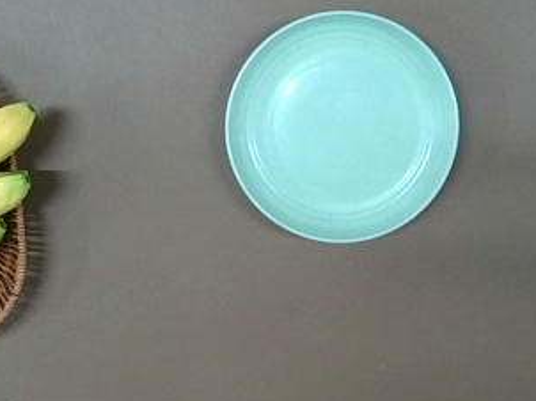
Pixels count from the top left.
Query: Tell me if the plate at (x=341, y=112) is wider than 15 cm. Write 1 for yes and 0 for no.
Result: 1
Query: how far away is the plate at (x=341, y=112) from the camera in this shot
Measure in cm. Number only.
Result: 60.8
